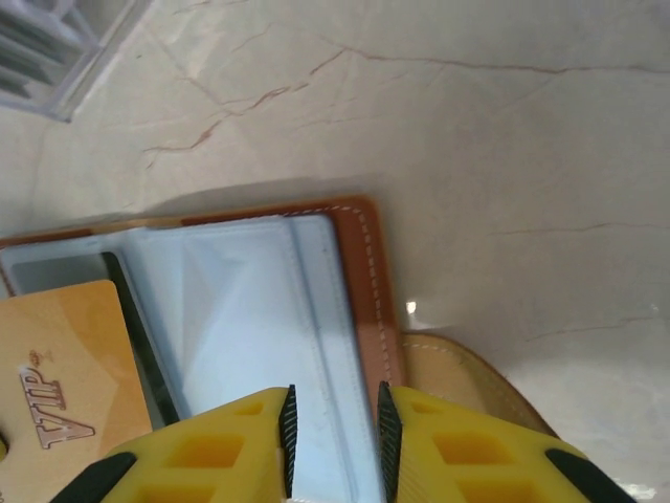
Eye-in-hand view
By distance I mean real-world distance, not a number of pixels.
**Question:** What's the spatial distance between pixel 542,321 and pixel 471,147?
**Answer:** My estimate is 46 mm.

**Question:** Find the depth of pixel 542,321.
**Answer:** The depth is 99 mm.

**Question:** What's the depth to pixel 214,419?
**Answer:** The depth is 73 mm.

**Question:** Depth reading at pixel 103,244?
**Answer:** I'd estimate 131 mm.

**Question:** Based on this photo, what's the distance between pixel 103,244 and pixel 214,419?
**Answer:** Somewhere around 84 mm.

**Question:** does pixel 263,323 sit closer to the lens than pixel 471,147 does
(yes/no)
**Answer:** No

**Question:** Give me the range from the camera to pixel 157,110.
**Answer:** I'd estimate 117 mm.

